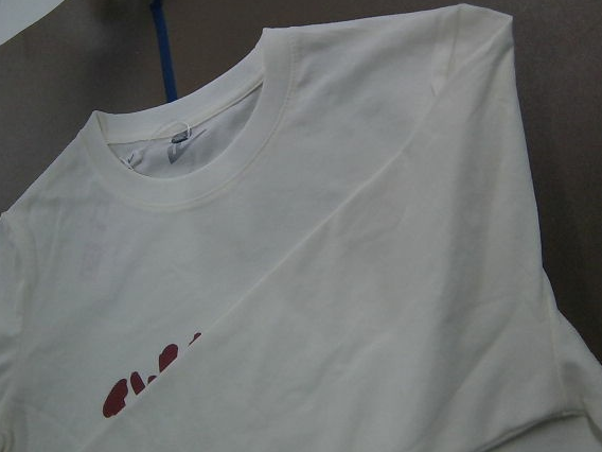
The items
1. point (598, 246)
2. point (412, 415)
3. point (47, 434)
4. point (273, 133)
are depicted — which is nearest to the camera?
point (598, 246)

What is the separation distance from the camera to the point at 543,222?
261 millimetres

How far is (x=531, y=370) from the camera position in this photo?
0.253 metres

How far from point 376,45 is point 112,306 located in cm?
27.1

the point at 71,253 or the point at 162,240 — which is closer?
the point at 162,240

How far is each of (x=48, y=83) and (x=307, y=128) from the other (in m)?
0.273

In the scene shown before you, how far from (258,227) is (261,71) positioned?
0.371 ft

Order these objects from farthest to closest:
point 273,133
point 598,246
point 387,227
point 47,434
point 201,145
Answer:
1. point 47,434
2. point 201,145
3. point 273,133
4. point 387,227
5. point 598,246

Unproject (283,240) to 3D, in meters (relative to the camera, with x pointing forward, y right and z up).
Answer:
(0.324, -0.012, -0.009)

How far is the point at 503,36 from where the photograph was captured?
0.269m

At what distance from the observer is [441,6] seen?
299mm

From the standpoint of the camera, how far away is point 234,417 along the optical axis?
0.320 meters

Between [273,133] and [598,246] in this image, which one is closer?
[598,246]

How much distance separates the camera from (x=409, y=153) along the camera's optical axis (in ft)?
0.971

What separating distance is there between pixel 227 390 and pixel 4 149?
32.5 cm

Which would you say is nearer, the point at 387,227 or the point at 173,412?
the point at 387,227

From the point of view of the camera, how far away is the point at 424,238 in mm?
286

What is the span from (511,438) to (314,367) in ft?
0.370

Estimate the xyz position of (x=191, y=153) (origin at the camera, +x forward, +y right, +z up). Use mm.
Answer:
(366, -82, 55)

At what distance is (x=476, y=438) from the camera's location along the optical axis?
0.260 meters

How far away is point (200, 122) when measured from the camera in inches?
14.42

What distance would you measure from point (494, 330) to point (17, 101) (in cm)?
45.7

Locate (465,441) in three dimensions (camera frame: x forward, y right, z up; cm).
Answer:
(26.2, 8.7, -11.4)
